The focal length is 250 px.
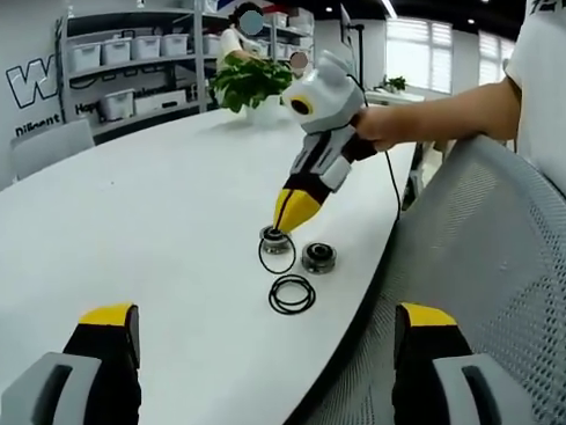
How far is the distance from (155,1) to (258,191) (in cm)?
327.7

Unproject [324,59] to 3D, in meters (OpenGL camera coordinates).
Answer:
(0.045, 0.158, -0.217)

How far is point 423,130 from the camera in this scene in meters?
0.265

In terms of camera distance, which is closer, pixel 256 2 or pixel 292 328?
pixel 292 328

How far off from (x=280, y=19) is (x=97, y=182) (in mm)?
3931

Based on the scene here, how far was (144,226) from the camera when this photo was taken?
1.171ft

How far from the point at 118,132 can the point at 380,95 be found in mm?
3602

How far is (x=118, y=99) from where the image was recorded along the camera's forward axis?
1.749 m

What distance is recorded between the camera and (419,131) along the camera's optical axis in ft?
0.877

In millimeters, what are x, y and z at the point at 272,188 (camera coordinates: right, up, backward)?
(-20, 46, -468)

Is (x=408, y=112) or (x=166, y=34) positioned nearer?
(x=408, y=112)

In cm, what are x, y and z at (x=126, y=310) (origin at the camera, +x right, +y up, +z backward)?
(-7.0, -4.6, -8.9)

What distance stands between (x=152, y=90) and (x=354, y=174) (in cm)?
284.9

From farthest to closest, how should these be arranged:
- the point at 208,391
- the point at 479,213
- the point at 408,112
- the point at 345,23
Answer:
the point at 345,23 > the point at 408,112 > the point at 479,213 > the point at 208,391

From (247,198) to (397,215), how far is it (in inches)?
10.53

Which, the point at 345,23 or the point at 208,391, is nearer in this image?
the point at 208,391

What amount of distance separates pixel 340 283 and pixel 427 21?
246.63 inches

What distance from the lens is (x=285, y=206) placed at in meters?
0.253

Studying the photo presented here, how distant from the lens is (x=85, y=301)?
0.709ft

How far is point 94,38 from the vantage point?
4.852 ft

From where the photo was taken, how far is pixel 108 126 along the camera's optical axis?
5.510 ft

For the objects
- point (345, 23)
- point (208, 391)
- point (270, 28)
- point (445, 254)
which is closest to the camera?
point (208, 391)

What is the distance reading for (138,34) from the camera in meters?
1.867
